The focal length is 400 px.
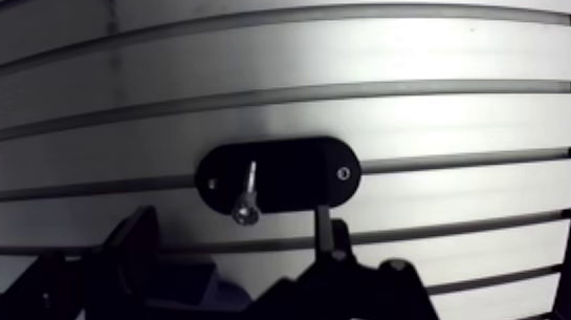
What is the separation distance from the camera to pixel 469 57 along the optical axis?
234mm

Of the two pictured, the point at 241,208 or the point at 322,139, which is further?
the point at 322,139

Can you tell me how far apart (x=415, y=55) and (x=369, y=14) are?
39 mm

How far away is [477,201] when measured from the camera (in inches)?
10.13

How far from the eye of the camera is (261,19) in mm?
242

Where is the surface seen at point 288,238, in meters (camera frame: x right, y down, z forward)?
(0.002, 0.054, 0.276)

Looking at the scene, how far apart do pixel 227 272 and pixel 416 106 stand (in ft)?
0.57

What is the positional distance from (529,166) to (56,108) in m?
0.34

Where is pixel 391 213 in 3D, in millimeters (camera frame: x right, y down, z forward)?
(71, 36, 262)

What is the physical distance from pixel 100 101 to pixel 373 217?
0.662 feet

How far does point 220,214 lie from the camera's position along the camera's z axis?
0.27 meters

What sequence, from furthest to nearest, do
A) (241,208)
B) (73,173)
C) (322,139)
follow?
(73,173), (322,139), (241,208)

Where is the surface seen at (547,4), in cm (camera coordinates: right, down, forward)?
(18.0, -11.1, 22.0)

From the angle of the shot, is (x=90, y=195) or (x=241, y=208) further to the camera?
(x=90, y=195)

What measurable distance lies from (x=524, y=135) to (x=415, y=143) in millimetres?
83

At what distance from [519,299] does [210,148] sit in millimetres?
271

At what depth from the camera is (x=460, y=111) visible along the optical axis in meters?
0.24

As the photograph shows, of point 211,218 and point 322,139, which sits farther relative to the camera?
point 211,218

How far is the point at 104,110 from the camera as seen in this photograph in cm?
25.9

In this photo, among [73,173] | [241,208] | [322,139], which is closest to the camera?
[241,208]

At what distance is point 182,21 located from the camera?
9.34 inches

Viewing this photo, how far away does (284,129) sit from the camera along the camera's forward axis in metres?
0.25

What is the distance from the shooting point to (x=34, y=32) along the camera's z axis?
0.24 metres
